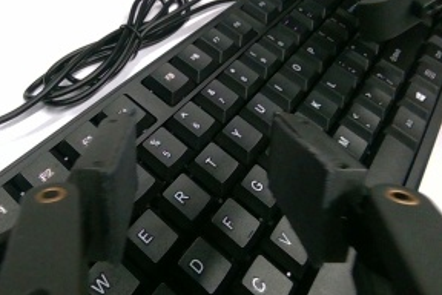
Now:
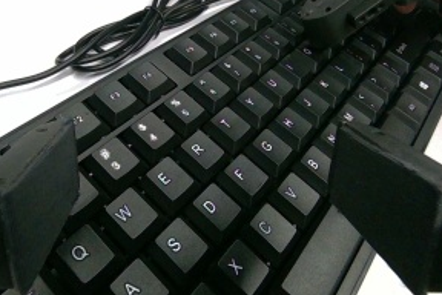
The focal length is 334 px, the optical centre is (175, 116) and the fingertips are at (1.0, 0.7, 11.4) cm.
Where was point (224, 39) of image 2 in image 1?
[207, 60]
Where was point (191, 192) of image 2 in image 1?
[175, 250]
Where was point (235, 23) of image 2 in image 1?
[218, 41]
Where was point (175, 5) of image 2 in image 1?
[154, 20]
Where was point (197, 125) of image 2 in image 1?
[180, 167]
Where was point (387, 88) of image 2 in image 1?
[383, 103]
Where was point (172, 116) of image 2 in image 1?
[152, 159]
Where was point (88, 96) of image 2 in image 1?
[58, 141]
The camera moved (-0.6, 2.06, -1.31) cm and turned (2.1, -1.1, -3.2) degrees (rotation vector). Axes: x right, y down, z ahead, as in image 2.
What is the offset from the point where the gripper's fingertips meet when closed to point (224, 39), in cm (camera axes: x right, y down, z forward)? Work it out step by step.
Same point in image 1: (207, 60)
Lens distortion: small
Corrected for the turn = (207, 60) rotated by (-2.1, 1.1, 3.2) degrees = (216, 74)
Disparity in y = 74 − 39 = 35 px
Pixels from centre = 74 − 116 = -42 px
Depth = (focal length × move down − pixels from centre × move ahead) / disparity = (334 × 2.06 − (-42) × (-1.31)) / 35 = (688.04 − 55.02) / 35 = 633.02 / 35 = 18.1 cm
Right of the camera = (x − centre x) × depth / focal length = (224 − 175) × 18.1 / 334 = 2.7 cm
Down from the camera = (y − centre y) × depth / focal length = (39 − 116) × 18.1 / 334 = -4.2 cm
From the fingertips = (right, down, depth) − fingertips = (2.7, -4.2, 18.1) − (1.0, 0.7, 11.4) = (1.7, -4.9, 6.7) cm
Is that point where the fingertips would close? no
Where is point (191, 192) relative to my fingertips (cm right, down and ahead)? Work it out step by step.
Same point in image 1: (175, 250)
Lens distortion: small
Corrected for the turn = (175, 250) rotated by (-2.1, 1.1, 3.2) degrees = (174, 264)
Disparity in y = 264 − 192 = 72 px
Pixels from centre = 264 − 116 = 148 px
Depth = (focal length × move down − pixels from centre × move ahead) / disparity = (334 × 2.06 − 148 × (-1.31)) / 72 = (688.04 − (-193.88)) / 72 = 881.92 / 72 = 12.2 cm
Right of the camera = (x − centre x) × depth / focal length = (191 − 175) × 12.2 / 334 = 0.6 cm
Down from the camera = (y − centre y) × depth / focal length = (192 − 116) × 12.2 / 334 = 2.8 cm
From the fingertips = (right, down, depth) − fingertips = (0.6, 2.8, 12.2) − (1.0, 0.7, 11.4) = (-0.4, 2.1, 0.8) cm
Is that point where the fingertips would close? no
